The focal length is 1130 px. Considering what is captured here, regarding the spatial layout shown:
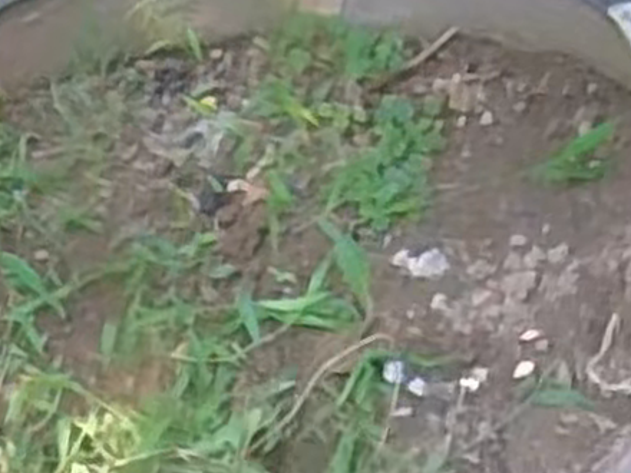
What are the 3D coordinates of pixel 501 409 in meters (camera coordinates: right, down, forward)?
(0.118, 0.110, 0.719)

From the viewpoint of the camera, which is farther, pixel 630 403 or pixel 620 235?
pixel 620 235

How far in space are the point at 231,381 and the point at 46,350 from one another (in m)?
0.138

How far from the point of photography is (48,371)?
0.790 metres

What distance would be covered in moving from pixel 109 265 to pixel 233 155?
6.64 inches

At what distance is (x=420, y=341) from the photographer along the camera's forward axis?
77.2 cm

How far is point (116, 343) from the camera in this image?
81.1 cm

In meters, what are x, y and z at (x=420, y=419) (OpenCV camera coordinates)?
(0.069, 0.119, 0.734)

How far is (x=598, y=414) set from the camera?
701 mm

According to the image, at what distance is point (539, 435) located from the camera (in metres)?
0.703

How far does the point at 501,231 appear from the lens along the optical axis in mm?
855

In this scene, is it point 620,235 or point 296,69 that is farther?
point 296,69

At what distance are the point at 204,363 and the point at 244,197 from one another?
0.211m

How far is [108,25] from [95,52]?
29 millimetres

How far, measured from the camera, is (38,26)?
1042 mm

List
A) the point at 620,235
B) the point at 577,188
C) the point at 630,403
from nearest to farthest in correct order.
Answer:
the point at 630,403, the point at 620,235, the point at 577,188

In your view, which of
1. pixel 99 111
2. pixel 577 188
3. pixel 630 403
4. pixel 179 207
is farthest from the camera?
pixel 99 111

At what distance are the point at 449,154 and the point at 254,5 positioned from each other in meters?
0.309

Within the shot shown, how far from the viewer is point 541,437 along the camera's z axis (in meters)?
0.702

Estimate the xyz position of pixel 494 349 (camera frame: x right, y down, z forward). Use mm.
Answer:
(119, 75, 757)

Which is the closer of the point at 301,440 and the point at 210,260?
the point at 301,440

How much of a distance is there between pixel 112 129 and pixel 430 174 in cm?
30.6

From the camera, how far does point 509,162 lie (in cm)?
91.7
